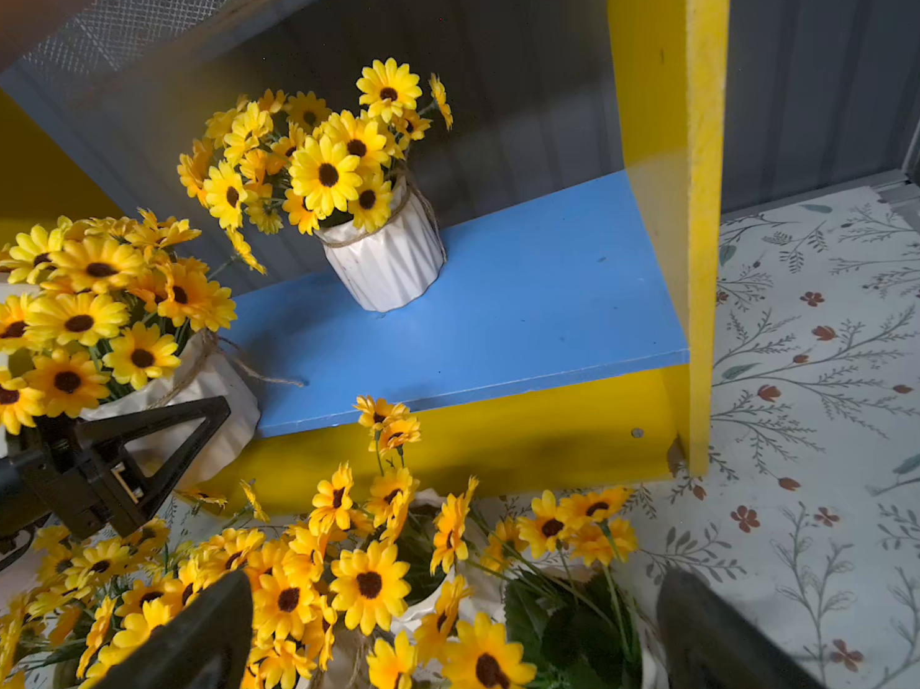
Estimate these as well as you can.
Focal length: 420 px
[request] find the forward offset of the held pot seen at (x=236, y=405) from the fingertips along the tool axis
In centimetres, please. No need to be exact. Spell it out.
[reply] Twenty centimetres.
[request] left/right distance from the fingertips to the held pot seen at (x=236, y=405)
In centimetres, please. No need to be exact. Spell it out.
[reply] Seventeen centimetres to the left.
